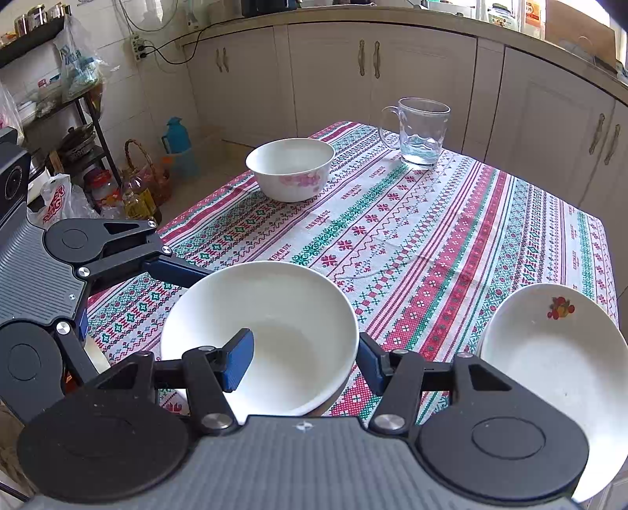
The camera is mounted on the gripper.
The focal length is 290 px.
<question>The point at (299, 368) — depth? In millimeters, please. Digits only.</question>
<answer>159</answer>
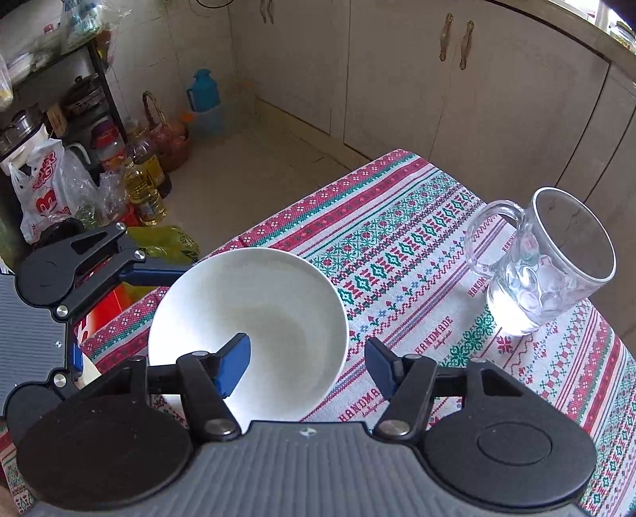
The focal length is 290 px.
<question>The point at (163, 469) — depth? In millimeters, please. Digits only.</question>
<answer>38</answer>
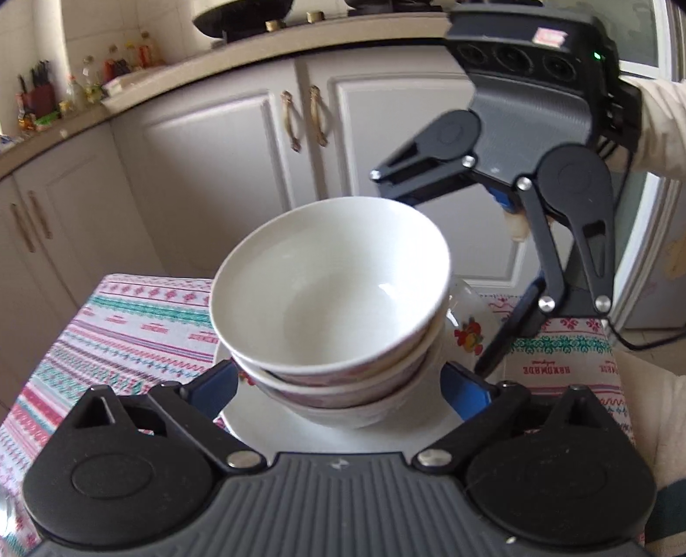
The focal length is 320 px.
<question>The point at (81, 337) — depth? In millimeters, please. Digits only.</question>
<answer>286</answer>
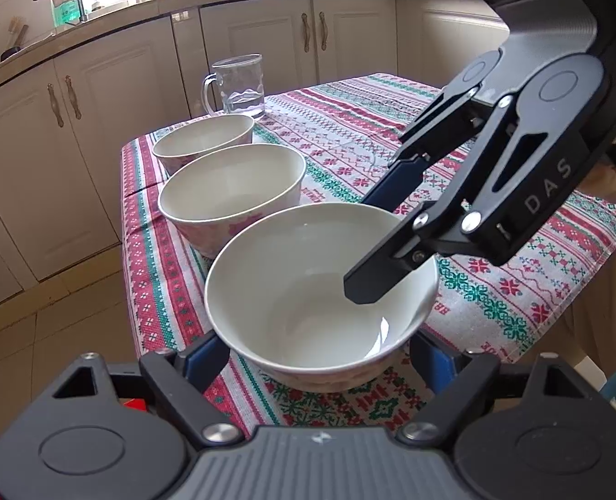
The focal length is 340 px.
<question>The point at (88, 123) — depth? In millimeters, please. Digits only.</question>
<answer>820</answer>
